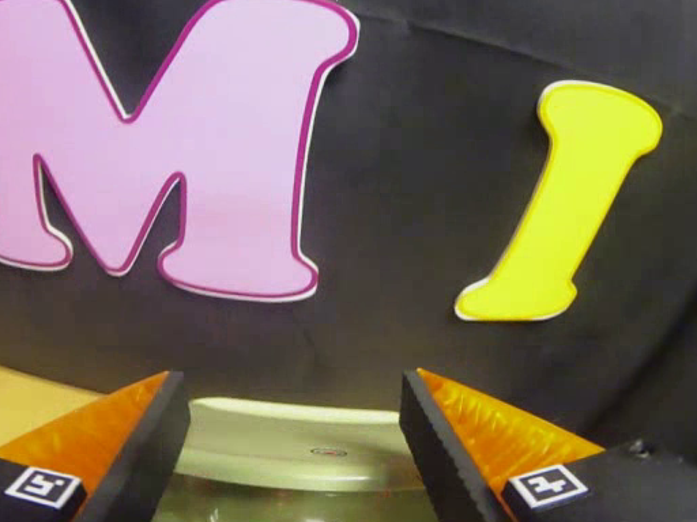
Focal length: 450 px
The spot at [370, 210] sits 36.4 cm from the camera.
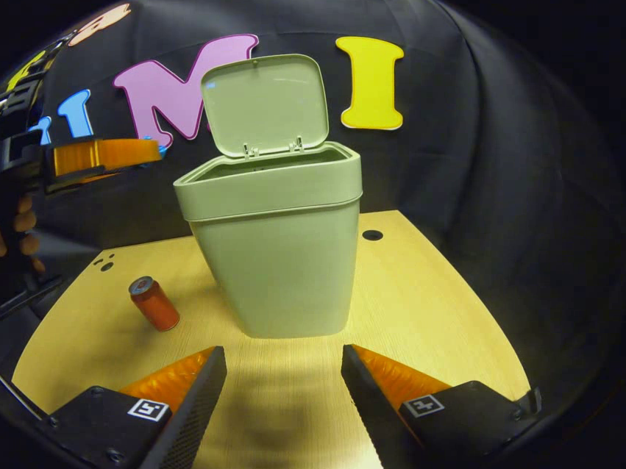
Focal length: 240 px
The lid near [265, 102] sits 31.5 cm from the camera.
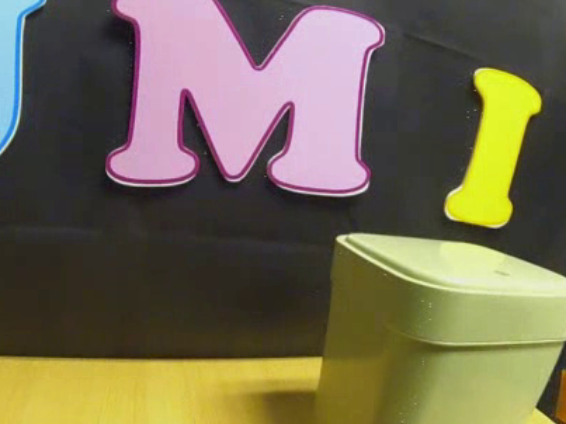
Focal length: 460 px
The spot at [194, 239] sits 60.2 cm from the camera.
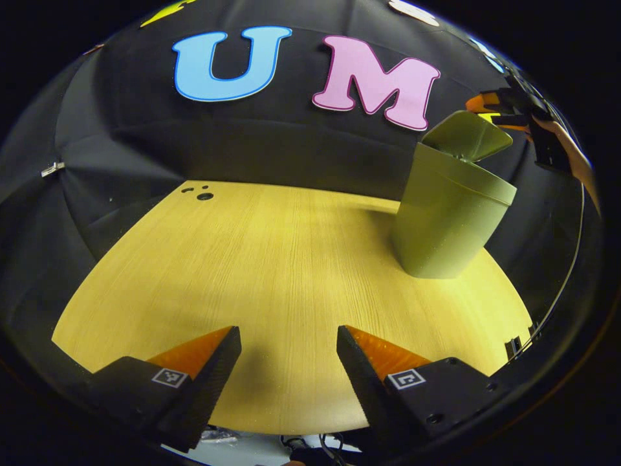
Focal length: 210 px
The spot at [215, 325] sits 25.3 cm from the camera.
